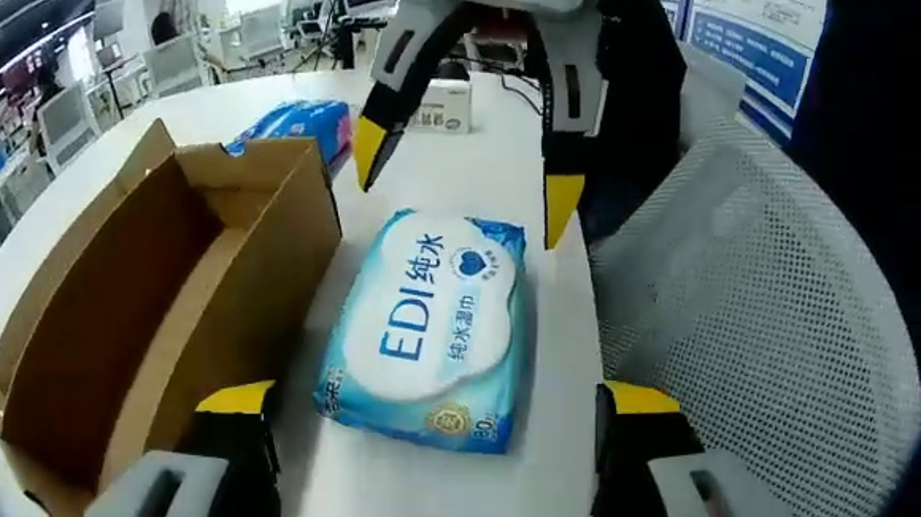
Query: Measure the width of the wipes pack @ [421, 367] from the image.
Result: approximately 0.087 m
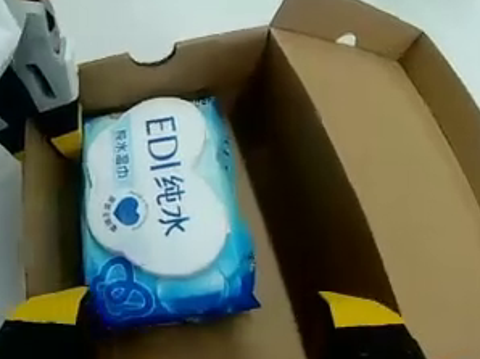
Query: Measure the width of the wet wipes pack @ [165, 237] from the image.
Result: approximately 0.083 m
